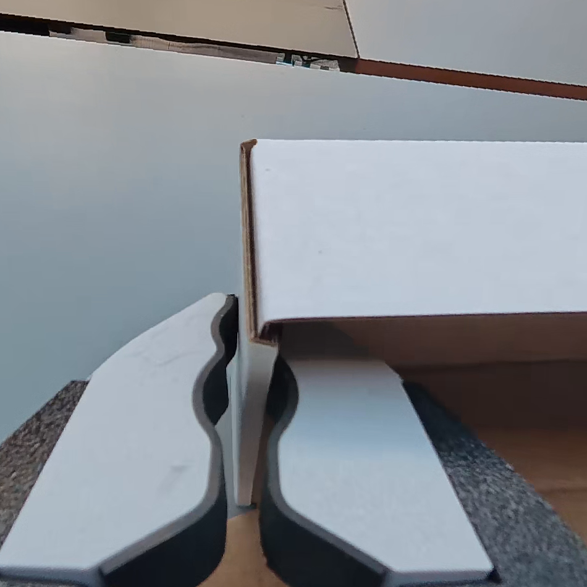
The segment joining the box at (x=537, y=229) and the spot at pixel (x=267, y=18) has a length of 33.7 cm.
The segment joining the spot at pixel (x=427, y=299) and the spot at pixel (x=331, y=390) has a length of 2.3 cm.
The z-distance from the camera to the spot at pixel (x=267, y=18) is 37.5 cm.
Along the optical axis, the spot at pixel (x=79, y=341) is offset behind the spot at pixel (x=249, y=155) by 7.4 cm.
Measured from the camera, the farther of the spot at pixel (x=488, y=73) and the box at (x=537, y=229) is the spot at pixel (x=488, y=73).
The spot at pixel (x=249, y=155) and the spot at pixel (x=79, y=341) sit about 11.5 cm from each other.
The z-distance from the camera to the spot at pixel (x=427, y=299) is 8.6 cm.
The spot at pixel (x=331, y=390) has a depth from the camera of 9.2 cm.
